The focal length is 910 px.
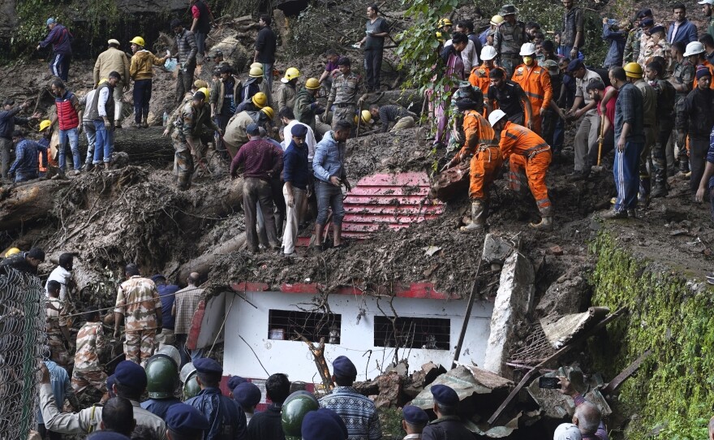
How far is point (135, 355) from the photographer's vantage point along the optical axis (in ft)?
42.2

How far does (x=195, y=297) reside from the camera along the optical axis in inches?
523

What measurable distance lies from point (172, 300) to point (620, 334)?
6646mm

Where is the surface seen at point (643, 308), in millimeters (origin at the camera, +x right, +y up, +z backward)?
(2958, -919, -9445)

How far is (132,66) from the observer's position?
19812mm

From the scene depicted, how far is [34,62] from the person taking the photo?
24.9m

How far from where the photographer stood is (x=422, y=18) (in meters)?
15.2

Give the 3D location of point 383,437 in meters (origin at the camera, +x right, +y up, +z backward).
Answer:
(0.28, -2.35, -9.84)

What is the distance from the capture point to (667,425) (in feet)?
26.0

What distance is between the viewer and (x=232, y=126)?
15961 mm

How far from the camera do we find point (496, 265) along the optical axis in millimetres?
11727

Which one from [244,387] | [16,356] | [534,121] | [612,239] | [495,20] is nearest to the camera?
[16,356]

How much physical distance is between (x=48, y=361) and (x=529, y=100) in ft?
26.8

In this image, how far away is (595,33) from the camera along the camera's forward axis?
21.2 meters

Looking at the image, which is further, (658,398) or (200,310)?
(200,310)

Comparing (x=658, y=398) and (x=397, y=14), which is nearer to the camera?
(x=658, y=398)

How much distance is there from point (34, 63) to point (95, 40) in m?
1.75

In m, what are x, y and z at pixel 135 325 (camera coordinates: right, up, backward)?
(-3.13, -1.49, -12.87)

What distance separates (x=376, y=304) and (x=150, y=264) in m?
4.94

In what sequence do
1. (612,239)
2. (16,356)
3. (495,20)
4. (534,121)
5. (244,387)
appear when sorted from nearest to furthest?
(16,356), (244,387), (612,239), (534,121), (495,20)

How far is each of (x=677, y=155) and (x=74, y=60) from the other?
1707 cm

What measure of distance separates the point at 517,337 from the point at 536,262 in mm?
1268

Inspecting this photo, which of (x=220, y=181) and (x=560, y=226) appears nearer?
(x=560, y=226)
